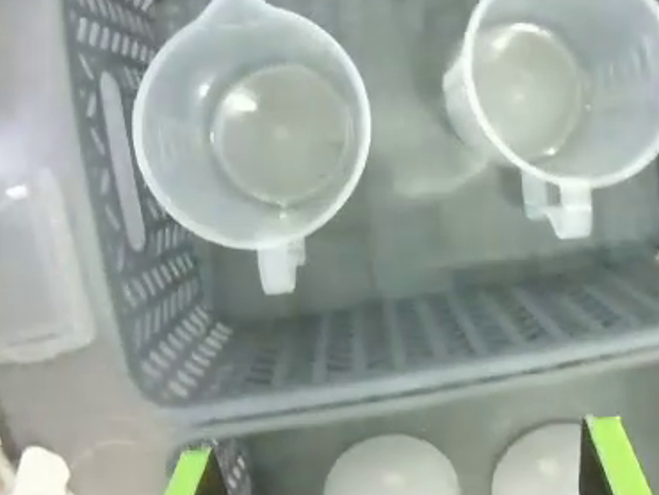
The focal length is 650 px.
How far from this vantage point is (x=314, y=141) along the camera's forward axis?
0.362 meters

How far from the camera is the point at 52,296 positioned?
1.283 metres

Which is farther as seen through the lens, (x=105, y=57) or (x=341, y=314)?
(x=341, y=314)

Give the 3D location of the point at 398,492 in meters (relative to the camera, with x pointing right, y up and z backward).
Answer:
(0.037, -0.134, -0.338)

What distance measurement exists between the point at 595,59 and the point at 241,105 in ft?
0.654

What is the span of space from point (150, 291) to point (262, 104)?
127 millimetres

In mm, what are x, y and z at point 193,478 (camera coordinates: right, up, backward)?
(-27, -46, -122)

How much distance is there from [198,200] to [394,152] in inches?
4.86

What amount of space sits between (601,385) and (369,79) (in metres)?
0.235

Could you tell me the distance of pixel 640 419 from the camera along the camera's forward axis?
0.379 metres

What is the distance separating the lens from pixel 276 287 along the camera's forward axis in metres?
0.282

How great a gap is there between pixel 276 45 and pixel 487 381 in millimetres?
185

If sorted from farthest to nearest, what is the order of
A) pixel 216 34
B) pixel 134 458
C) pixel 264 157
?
pixel 134 458 > pixel 264 157 > pixel 216 34

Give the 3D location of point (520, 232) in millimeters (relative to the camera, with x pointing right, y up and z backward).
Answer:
(111, 9, -364)

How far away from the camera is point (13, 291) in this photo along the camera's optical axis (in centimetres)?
128.6

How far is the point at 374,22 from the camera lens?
352mm

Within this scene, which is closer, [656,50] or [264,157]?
[656,50]

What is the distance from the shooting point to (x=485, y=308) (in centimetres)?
32.0

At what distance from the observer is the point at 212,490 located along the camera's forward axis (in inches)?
5.02

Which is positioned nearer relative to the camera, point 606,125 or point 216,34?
point 216,34

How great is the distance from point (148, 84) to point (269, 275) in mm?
96

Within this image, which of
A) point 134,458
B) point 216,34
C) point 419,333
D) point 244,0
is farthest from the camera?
point 134,458

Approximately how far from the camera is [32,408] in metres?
1.324
